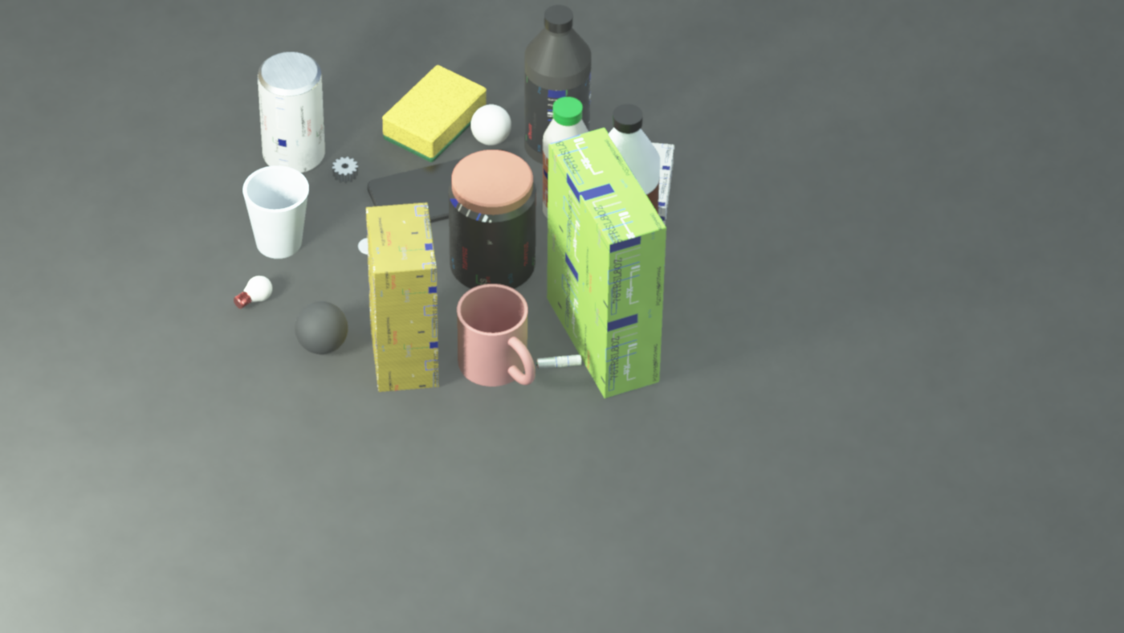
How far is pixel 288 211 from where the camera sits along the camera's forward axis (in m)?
3.856

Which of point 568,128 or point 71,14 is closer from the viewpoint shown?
point 568,128

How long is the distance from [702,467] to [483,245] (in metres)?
0.327

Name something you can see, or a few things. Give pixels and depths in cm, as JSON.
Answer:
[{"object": "ball", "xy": [321, 328], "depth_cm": 378.4}, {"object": "mug", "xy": [494, 336], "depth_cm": 374.2}]

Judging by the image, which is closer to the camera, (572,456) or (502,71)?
(572,456)

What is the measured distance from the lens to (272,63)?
3.939 meters

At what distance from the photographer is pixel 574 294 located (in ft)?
12.407

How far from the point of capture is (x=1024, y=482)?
3.716 m

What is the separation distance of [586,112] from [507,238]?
0.225 metres

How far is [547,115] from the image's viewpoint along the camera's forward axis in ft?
12.991

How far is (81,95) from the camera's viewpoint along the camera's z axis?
13.381 feet

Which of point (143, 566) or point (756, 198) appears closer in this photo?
point (143, 566)

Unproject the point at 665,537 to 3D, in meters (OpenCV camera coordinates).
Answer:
(0.101, 0.214, 3.663)

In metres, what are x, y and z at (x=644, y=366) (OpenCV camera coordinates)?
(0.082, 0.050, 3.774)

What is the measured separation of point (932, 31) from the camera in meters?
4.165

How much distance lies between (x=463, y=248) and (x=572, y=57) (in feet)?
0.787

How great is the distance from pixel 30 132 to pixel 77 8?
0.202m

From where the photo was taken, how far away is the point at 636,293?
3691mm
